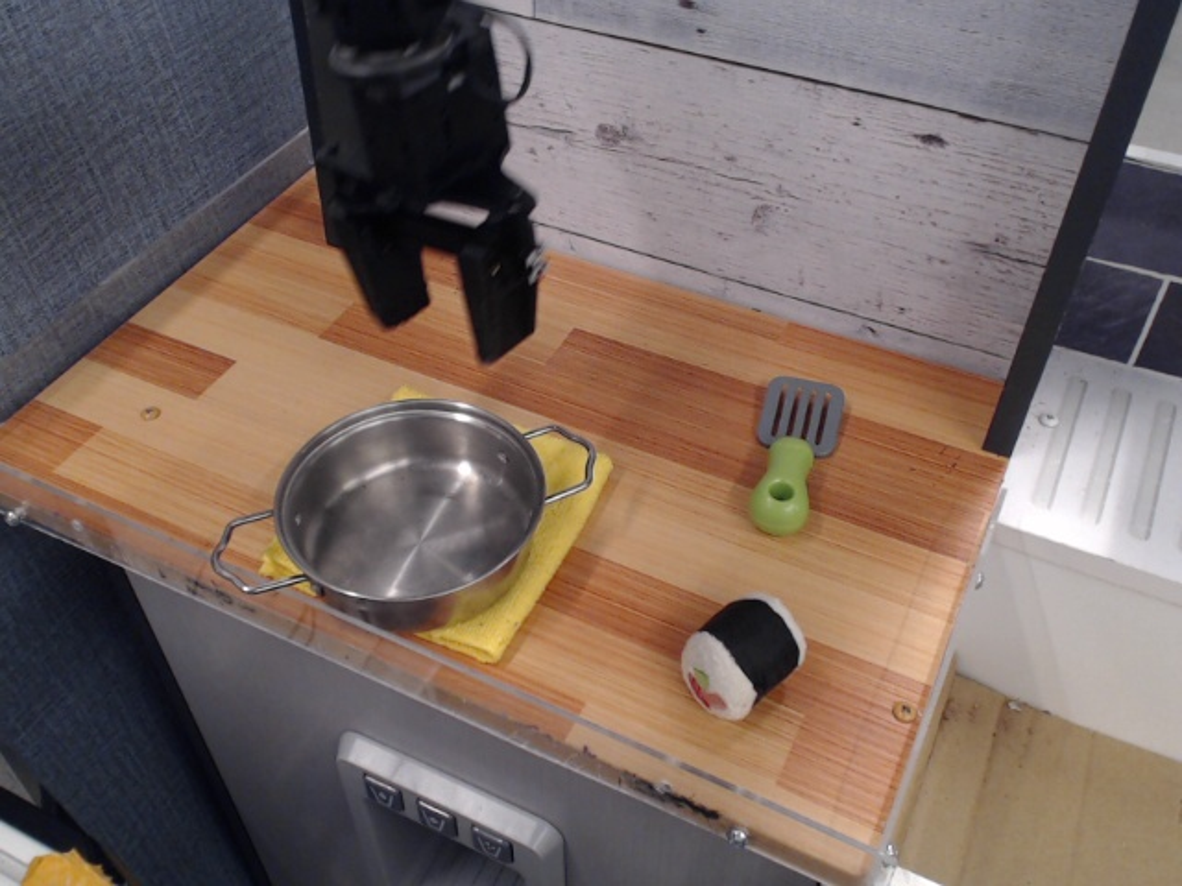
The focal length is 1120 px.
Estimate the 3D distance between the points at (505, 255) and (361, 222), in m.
0.07
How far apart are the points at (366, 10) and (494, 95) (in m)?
0.06
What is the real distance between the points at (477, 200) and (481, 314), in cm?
4.3
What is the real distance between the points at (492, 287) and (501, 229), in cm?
2.0
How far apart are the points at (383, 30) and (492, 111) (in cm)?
5.4
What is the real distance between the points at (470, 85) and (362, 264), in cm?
8.4
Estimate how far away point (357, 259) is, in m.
0.43
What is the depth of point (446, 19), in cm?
38.8
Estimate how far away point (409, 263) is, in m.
0.45
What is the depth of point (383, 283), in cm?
44.0
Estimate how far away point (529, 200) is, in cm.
37.1
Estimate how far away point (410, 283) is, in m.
0.45
